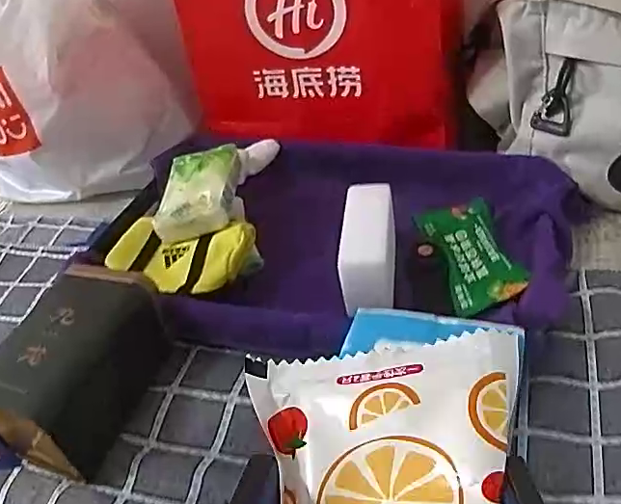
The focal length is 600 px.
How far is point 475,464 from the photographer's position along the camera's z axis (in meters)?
0.101

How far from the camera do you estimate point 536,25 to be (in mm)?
411

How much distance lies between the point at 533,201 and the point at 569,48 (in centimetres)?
12.3

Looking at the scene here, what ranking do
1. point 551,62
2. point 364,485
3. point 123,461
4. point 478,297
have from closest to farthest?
point 364,485 → point 123,461 → point 478,297 → point 551,62

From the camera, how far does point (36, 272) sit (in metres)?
0.493

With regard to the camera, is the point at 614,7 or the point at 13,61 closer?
the point at 614,7

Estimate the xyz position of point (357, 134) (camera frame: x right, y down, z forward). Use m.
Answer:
(0.038, -0.100, 0.499)

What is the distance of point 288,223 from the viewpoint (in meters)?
0.478

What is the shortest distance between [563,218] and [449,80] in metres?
0.156

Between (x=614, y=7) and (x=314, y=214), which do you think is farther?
(x=314, y=214)

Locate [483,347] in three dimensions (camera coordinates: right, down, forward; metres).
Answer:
(0.035, 0.019, 0.116)

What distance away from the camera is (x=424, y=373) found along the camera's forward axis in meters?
0.115

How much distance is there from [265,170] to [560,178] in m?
0.252

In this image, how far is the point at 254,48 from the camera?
48.1 cm

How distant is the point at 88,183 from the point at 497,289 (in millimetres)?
386

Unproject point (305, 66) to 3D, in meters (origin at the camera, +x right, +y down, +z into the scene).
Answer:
(-0.007, -0.154, 0.476)

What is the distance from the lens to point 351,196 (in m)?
0.400

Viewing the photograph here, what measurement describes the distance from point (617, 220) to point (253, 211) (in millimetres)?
301

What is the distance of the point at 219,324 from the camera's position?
1.191 feet

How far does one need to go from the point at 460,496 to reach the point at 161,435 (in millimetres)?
272

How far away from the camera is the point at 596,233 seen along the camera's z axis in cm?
42.0

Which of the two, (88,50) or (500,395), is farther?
(88,50)

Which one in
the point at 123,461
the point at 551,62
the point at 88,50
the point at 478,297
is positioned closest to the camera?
the point at 123,461
